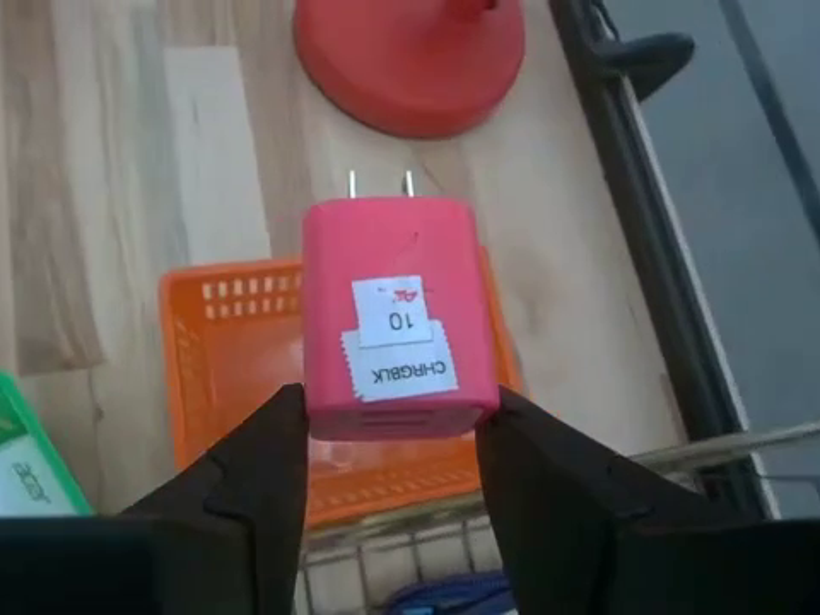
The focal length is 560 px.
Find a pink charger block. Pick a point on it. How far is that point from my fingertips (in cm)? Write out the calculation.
Where the fingertips would meet: at (394, 405), depth ≈ 10.9 cm
Pink charger block: at (400, 381), depth ≈ 8.8 cm
Forward = object depth − fingertip depth = 8.8 − 10.9 = -2.1 cm
Right of the fingertips ≈ -0.1 cm
Down from the fingertips ≈ -0.7 cm
Distance = √(forward² + right² + down²) = √((-2.1)² + (-0.1)² + (-0.7)²) = 2.2 cm
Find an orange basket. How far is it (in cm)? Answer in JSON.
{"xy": [229, 304], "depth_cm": 26.4}
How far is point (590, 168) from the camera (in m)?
0.360
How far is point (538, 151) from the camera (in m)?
0.355
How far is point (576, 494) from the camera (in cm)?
6.6
